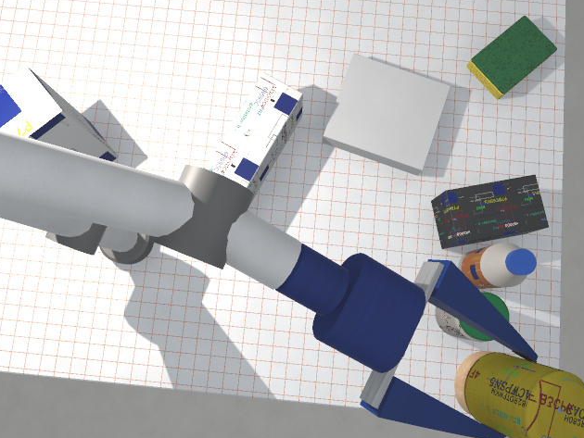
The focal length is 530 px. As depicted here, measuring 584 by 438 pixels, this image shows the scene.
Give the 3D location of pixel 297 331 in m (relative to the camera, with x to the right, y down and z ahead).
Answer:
(0.007, 0.157, 0.735)

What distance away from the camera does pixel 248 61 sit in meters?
0.795

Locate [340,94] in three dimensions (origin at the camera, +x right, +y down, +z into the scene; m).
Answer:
(0.069, -0.176, 0.752)

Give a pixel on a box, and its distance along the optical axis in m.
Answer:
(386, 114), 0.747 m

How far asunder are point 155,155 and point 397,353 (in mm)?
510

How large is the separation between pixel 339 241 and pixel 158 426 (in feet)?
3.194

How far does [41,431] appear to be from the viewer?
1441 mm

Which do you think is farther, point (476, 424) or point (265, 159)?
point (265, 159)

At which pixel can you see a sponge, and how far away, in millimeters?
[511,56], 766 millimeters

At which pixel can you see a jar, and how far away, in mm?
(522, 397), 406 mm

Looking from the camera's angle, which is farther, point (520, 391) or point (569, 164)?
point (569, 164)

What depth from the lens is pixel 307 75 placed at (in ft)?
2.598

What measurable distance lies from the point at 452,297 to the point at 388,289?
6.2 centimetres

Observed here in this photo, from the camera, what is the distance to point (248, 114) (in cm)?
68.6

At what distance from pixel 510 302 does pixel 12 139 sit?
66.0 cm

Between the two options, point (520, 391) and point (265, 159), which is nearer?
point (520, 391)

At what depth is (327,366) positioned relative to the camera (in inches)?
28.65

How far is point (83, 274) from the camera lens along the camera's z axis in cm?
74.7

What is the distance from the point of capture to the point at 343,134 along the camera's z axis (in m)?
0.743

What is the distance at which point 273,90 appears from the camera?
691 millimetres
